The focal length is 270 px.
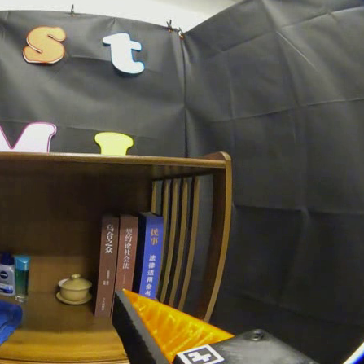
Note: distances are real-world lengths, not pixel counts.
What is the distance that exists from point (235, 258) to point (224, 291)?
0.161 m

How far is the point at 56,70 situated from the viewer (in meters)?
1.077

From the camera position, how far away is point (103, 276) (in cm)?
52.7

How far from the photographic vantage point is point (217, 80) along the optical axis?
131.6 cm

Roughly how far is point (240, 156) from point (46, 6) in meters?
1.439

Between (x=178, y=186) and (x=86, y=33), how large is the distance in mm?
1177

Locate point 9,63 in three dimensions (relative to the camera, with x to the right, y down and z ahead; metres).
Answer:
(-0.739, -0.676, 0.950)

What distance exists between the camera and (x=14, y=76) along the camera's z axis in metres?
0.960

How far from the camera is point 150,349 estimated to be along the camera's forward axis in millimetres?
85

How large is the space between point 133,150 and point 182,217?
72.4 cm

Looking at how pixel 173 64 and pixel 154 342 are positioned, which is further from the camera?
pixel 173 64

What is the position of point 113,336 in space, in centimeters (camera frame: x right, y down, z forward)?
(-9.7, 35.1, 44.0)

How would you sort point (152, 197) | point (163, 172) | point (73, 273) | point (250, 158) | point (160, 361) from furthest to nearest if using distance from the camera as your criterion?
1. point (250, 158)
2. point (152, 197)
3. point (73, 273)
4. point (163, 172)
5. point (160, 361)

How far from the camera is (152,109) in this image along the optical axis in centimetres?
130.6

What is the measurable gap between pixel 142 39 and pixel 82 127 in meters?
0.779

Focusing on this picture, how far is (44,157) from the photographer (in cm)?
34.2

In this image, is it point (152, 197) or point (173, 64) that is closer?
point (152, 197)

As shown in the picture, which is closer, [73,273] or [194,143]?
[73,273]

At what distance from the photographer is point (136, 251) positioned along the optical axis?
0.587 meters

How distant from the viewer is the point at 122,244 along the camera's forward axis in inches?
21.53

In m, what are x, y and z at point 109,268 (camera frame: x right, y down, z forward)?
(-0.143, 0.213, 0.533)

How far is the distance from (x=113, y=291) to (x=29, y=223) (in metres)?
0.309

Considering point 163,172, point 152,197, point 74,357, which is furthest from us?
point 152,197
